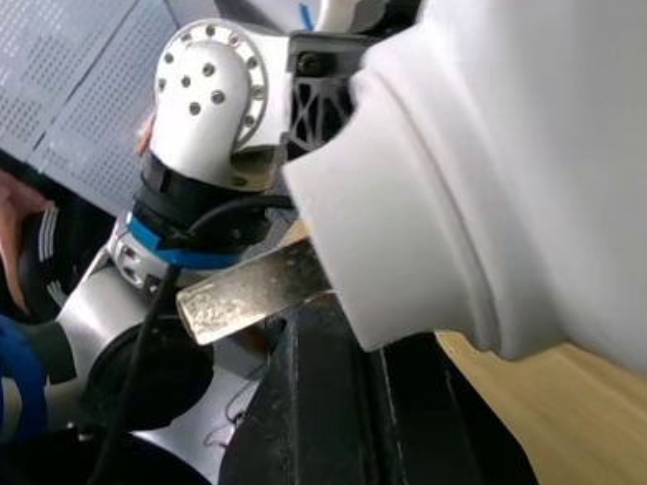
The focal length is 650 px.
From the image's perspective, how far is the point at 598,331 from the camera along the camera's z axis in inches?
2.46

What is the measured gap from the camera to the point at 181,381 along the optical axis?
317mm

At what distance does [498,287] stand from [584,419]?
13.96 inches

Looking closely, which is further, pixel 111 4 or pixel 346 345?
pixel 111 4

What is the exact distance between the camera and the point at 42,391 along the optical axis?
295 millimetres

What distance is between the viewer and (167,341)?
305 mm

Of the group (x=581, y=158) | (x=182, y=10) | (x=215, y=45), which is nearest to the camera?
(x=581, y=158)

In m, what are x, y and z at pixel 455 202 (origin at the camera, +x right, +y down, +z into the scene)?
(0.012, -0.004, 0.062)

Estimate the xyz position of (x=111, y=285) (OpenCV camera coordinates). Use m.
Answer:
(-0.106, 0.021, 0.318)

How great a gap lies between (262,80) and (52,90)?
3.747 feet

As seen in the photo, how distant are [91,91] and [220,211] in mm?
1121

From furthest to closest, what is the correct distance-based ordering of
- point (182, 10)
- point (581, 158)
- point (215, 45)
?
point (182, 10), point (215, 45), point (581, 158)

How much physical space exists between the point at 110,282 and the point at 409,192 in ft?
0.93

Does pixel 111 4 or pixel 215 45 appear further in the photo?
pixel 111 4

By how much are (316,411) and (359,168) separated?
0.03 m

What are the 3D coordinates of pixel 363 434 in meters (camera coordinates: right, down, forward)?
(0.004, 0.019, 0.066)

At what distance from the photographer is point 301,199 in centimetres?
6.6

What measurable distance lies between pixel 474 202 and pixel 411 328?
0.049 ft

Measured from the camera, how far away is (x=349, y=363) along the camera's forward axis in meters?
0.07

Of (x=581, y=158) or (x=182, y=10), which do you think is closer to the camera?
(x=581, y=158)

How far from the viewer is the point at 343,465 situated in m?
0.06

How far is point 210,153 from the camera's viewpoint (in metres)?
0.28

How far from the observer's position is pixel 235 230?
296mm
